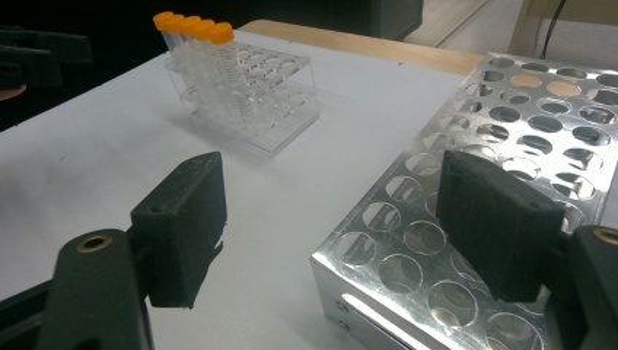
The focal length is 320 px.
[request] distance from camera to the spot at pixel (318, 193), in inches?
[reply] 11 in
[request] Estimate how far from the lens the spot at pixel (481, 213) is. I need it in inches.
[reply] 3 in
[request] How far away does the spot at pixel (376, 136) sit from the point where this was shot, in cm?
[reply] 33 cm
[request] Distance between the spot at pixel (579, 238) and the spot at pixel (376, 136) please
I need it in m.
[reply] 0.27 m
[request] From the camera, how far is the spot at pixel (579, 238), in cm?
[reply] 7 cm
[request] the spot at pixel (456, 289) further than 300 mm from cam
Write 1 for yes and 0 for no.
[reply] 0
